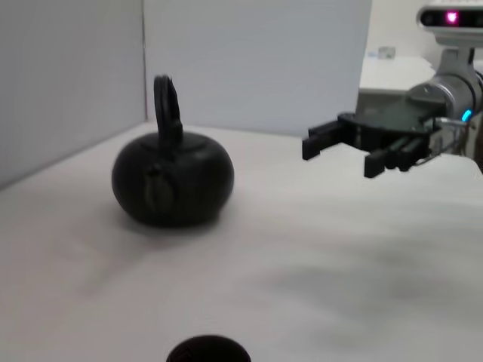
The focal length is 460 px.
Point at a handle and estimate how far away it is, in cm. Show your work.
Location: (170, 126)
Edges: (164, 75), (172, 149)
Size in the image = √((172 - 164)² + (149 - 75)²) = 74 px
Physical size ≈ 7.8 cm
Depth = focal length · physical size / size in the image = 460 · 7.8 / 74 = 48.5 cm
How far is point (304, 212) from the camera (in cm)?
53.9
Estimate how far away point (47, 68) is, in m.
0.620
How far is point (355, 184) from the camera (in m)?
0.627
